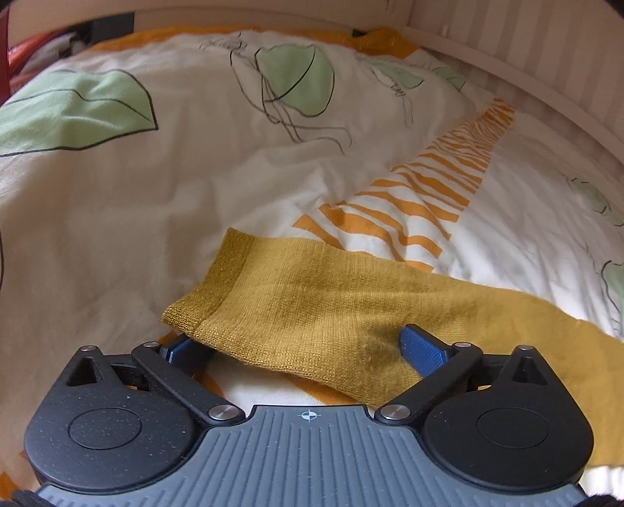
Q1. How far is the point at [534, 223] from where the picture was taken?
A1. around 11.2 inches

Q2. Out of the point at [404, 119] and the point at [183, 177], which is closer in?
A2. the point at [183, 177]

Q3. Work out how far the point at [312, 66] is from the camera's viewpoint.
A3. around 11.4 inches

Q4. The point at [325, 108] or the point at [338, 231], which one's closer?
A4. the point at [338, 231]

